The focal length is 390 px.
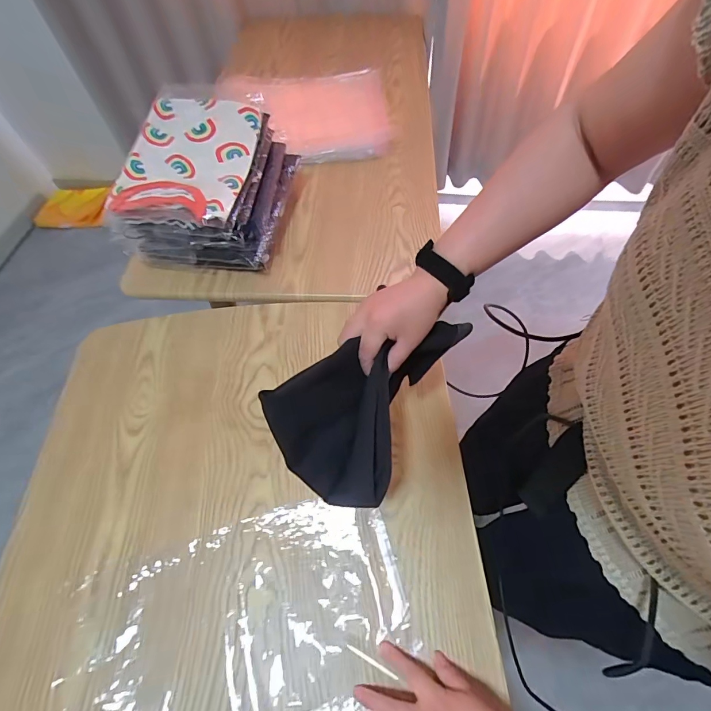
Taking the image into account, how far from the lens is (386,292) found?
0.414 metres

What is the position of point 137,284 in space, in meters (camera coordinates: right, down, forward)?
(-0.386, -0.126, 0.684)

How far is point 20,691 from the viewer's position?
0.420 metres

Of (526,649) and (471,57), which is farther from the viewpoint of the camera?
(471,57)

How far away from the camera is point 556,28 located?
129.0cm

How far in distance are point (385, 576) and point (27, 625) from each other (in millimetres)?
409

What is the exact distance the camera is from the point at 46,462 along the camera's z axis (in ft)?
1.774

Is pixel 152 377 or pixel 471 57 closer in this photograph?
pixel 152 377

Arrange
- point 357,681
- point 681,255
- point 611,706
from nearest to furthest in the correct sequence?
point 681,255 < point 357,681 < point 611,706

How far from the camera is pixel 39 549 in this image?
484 millimetres

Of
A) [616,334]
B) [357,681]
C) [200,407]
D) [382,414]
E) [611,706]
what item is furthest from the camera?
[611,706]

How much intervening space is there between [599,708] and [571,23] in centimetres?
203.9

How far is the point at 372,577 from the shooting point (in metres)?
0.463

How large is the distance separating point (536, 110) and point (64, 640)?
2.050 meters

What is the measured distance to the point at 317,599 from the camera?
1.485ft

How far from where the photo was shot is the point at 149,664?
1.413ft

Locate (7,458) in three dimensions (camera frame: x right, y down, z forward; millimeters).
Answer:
(-1151, 339, 1293)

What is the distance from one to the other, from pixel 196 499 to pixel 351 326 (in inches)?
12.78

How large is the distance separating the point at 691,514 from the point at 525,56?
1802mm

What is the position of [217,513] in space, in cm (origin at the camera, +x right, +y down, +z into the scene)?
(-18.0, 20.5, 50.7)

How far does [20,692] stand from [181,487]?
0.241 meters

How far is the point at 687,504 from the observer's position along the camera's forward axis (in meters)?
0.189

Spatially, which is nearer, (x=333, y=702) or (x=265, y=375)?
(x=333, y=702)
